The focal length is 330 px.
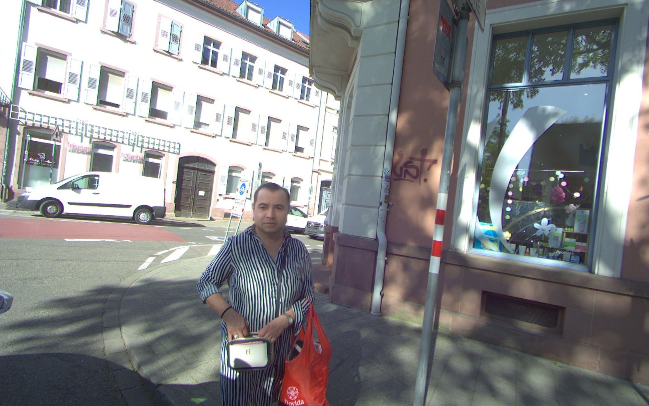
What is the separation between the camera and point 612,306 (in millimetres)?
3201

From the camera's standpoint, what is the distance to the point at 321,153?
2558cm

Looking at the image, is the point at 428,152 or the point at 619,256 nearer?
the point at 619,256

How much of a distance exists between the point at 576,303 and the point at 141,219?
47.5 ft

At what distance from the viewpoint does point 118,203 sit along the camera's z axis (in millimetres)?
13227

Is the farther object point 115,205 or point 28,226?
point 115,205

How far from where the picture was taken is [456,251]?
3.99 meters

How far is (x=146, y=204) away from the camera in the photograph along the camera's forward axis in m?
13.8

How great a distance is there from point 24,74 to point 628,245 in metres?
21.4

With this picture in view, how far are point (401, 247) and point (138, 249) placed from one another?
7109 mm

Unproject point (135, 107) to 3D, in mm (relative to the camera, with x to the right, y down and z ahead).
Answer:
(-10224, -5410, 17901)

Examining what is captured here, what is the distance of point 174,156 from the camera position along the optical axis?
1926cm

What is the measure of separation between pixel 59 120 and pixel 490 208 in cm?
1953

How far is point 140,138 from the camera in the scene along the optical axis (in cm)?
1807

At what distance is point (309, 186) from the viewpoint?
24.9 metres

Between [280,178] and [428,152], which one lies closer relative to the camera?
[428,152]

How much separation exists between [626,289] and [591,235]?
0.65 m

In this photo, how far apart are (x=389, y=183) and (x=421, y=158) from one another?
1.65 feet

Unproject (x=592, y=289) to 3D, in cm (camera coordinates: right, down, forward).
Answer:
(261, 73, 327)

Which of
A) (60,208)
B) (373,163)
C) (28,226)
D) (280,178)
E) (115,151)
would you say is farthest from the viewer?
(280,178)

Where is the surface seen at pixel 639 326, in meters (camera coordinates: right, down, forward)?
(2.91, 1.02, 3.10)

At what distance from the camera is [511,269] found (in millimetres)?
3615

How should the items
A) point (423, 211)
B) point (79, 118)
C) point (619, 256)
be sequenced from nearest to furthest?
point (619, 256) < point (423, 211) < point (79, 118)
